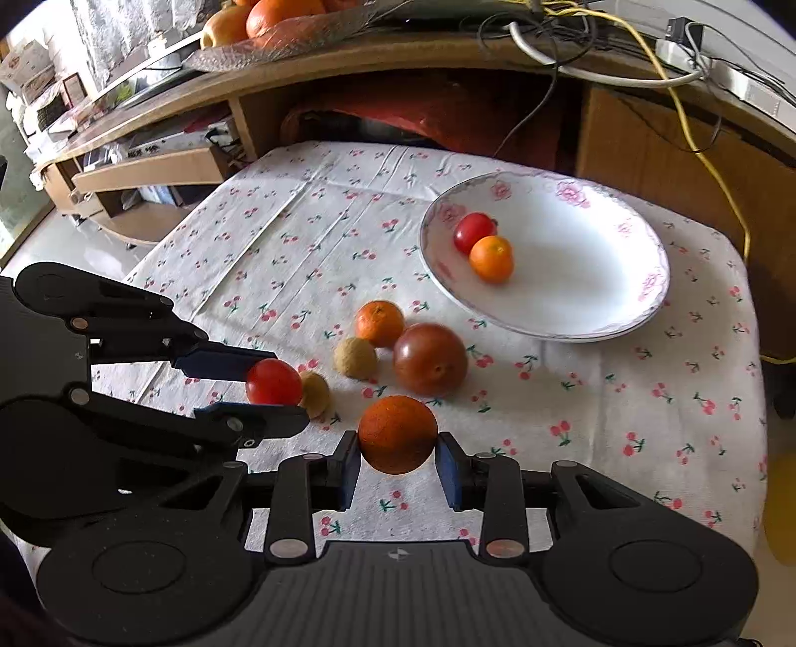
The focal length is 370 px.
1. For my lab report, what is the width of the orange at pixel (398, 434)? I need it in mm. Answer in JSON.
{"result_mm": 31}
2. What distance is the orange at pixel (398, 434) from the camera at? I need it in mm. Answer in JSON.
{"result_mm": 133}
